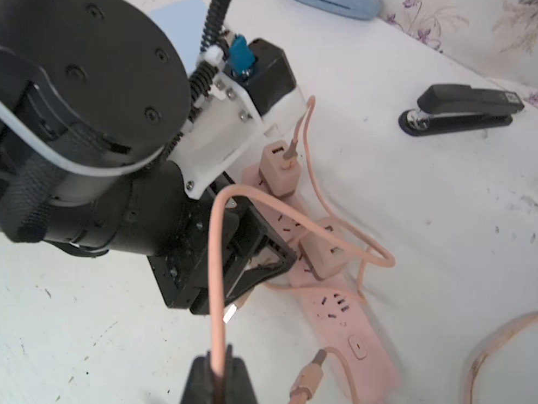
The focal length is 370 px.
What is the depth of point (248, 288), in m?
0.25
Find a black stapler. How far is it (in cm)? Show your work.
Location: (457, 107)
Edges: (402, 113), (520, 99)
Span in pixels = √((520 - 402)² + (113 - 99)²) = 119 px
Actual span ≈ 14.3 cm
Depth = focal length × actual span / span in pixels = 370 × 14.3 / 119 = 44.5 cm
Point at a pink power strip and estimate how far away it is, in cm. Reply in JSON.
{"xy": [333, 309], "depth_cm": 33.6}
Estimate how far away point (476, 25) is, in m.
0.53
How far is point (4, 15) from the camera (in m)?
0.11
